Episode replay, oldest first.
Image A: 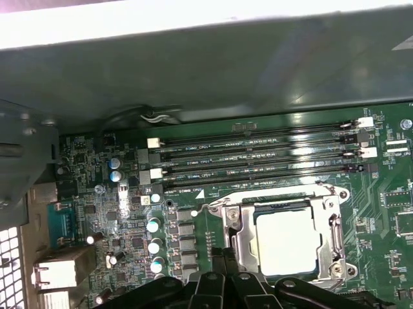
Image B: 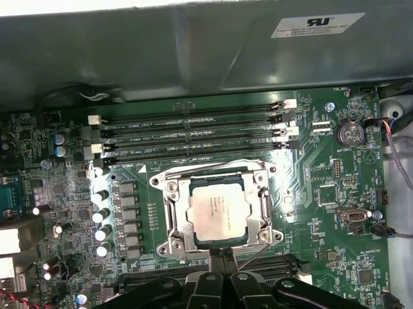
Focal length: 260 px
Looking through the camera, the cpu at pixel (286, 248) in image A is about 0.176 metres away.
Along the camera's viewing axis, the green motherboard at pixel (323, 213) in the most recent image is 0.212 metres out.
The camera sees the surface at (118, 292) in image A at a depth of 0.178 metres.
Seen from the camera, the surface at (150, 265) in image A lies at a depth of 0.185 metres.
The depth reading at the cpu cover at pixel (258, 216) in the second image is 0.201 metres.
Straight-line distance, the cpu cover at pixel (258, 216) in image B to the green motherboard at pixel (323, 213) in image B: 0.057 metres.
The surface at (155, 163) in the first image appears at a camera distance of 0.166 metres.
